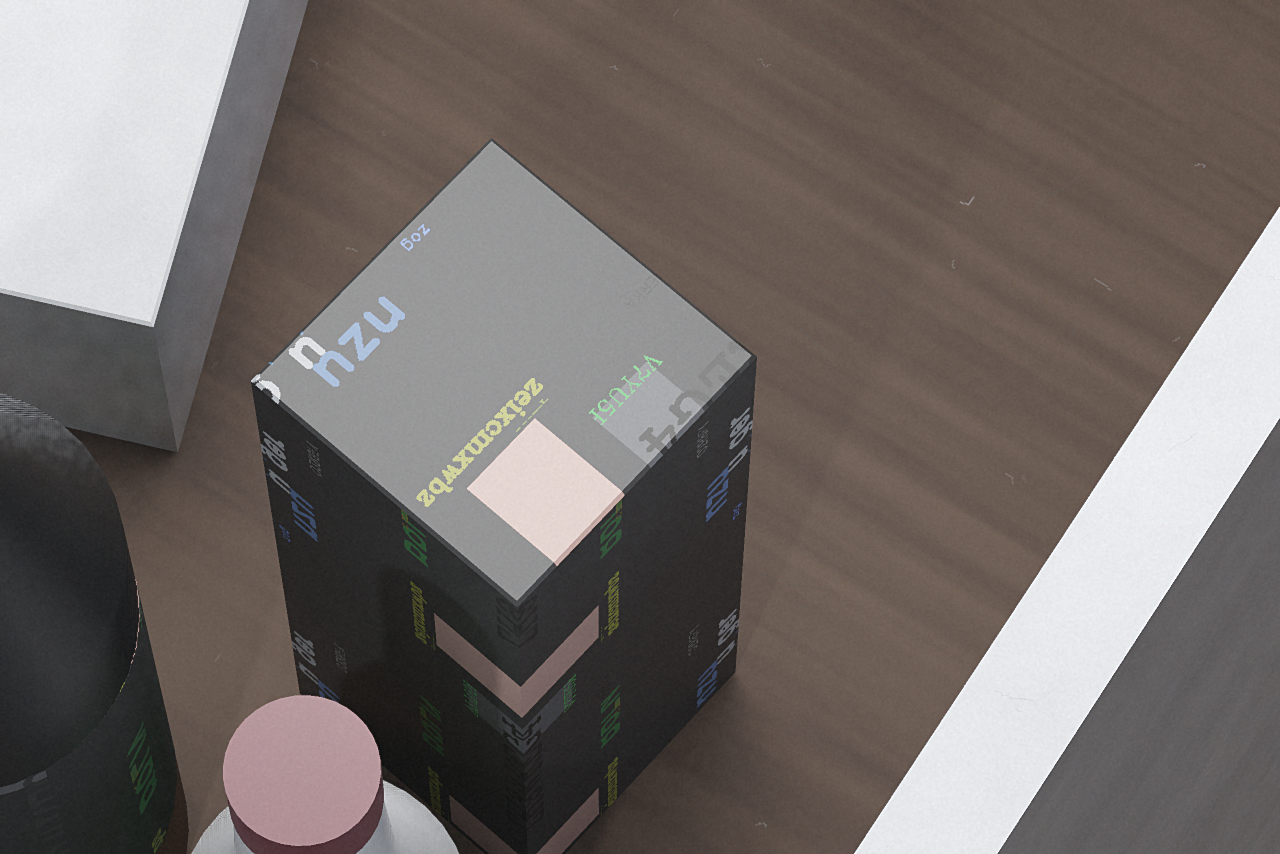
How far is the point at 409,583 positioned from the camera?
1.166 metres

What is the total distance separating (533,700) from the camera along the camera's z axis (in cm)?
118.0

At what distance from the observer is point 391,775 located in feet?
4.307

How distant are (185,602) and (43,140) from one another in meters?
0.119

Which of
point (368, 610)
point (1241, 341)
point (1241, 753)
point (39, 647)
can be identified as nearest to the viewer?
point (1241, 341)

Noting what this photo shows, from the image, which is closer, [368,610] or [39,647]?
[39,647]

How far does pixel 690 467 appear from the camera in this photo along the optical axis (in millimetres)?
1155

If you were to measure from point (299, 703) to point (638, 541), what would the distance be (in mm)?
111

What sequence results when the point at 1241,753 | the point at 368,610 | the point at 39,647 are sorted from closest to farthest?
the point at 39,647, the point at 368,610, the point at 1241,753

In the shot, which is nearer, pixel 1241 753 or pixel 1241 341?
pixel 1241 341

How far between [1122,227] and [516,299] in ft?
0.871

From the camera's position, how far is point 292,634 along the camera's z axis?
4.194 ft

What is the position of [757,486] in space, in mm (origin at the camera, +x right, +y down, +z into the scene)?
(28, 14, 1339)

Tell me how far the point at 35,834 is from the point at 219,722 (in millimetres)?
133

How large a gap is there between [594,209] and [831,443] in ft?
0.272

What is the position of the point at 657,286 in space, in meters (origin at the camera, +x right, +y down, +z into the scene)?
(0.004, -0.028, 1.142)

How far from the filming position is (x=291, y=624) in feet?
4.171

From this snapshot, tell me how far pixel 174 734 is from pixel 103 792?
0.122 m

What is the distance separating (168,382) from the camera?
130.5cm

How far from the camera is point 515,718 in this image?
1187mm

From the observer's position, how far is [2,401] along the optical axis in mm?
1130

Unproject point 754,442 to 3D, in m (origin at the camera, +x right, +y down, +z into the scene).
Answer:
(0.027, 0.004, 1.343)

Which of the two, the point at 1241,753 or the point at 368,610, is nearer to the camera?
the point at 368,610
